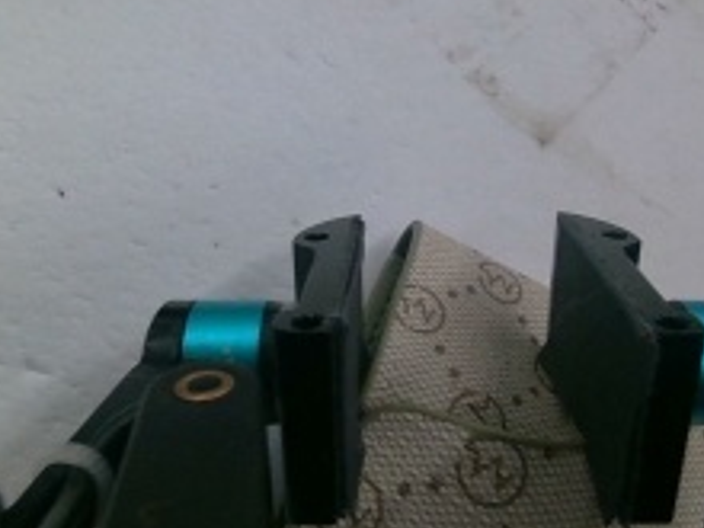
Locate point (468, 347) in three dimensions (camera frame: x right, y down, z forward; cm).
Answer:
(1.7, 1.2, 10.1)

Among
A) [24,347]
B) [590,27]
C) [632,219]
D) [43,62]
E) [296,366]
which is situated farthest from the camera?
[590,27]

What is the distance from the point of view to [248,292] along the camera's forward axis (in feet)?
0.380

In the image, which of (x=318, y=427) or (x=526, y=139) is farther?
(x=526, y=139)

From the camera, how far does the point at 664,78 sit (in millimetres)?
176

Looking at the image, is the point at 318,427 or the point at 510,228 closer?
the point at 318,427

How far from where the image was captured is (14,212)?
0.110 metres

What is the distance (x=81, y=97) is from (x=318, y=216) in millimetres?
45

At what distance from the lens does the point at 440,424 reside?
0.093 m

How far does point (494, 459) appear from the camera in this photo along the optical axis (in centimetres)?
9.2

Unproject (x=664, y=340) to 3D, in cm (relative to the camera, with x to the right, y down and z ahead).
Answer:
(3.3, 0.8, 7.0)

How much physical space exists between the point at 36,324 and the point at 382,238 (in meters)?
0.059

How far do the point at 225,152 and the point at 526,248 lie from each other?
6.1cm

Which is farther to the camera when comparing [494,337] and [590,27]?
[590,27]

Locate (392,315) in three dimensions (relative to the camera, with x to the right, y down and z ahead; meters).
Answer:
(0.006, 0.007, 0.102)

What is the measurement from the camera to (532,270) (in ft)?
0.446

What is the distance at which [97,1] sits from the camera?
5.20 inches

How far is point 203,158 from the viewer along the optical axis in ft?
0.408

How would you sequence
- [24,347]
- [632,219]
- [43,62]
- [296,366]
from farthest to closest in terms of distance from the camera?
[632,219] > [43,62] > [24,347] > [296,366]

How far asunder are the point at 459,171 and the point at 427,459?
68mm

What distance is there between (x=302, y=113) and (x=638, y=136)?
3.28 inches

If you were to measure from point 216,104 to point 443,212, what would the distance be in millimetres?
47

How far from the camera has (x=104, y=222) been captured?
0.114m
